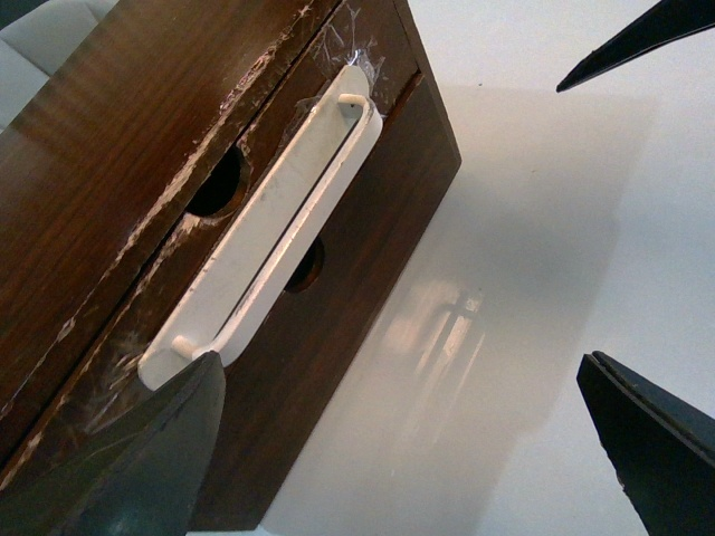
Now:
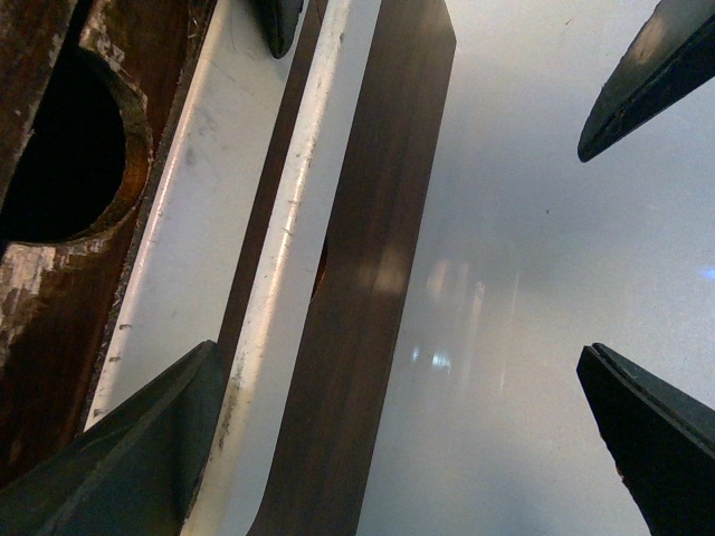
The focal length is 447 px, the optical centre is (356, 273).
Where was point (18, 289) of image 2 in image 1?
[183, 230]
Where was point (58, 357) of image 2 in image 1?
[186, 261]
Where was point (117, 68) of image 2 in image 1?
[246, 155]
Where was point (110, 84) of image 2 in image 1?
[240, 160]
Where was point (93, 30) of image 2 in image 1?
[241, 140]
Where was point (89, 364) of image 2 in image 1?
[195, 269]
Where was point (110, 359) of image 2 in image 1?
[203, 270]
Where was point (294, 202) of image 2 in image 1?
[298, 227]
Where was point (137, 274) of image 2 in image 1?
[225, 239]
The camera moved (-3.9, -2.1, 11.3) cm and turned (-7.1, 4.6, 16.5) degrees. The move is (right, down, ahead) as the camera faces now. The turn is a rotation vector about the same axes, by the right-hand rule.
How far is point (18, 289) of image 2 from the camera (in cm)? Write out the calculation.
In image 1: (183, 230)
Lens distortion: small
Corrected for the turn = (183, 230) rotated by (7.1, -4.6, -16.5) degrees = (125, 231)
Shift in x = 125 - 18 = 107 px
Pixels from centre = 125 - 356 = -231 px
Depth = (focal length * move right - pixels from centre * move ahead) / shift = (447 * (-3.9) - (-231) * 11.3) / 107 = (-1743.3 - (-2610.3)) / 107 = 867 / 107 = 8.1 cm
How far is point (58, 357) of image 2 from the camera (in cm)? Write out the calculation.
In image 1: (186, 261)
Lens distortion: small
Corrected for the turn = (186, 261) rotated by (7.1, -4.6, -16.5) degrees = (139, 261)
Shift in y = 261 - 357 = -96 px
Pixels from centre = 261 - 273 = -12 px
Depth = (focal length * move down - pixels from centre * move ahead) / shift = (447 * (-2.1) - (-12) * 11.3) / (-96) = (-938.7 - (-135.6)) / (-96) = -803.1 / (-96) = 8.4 cm
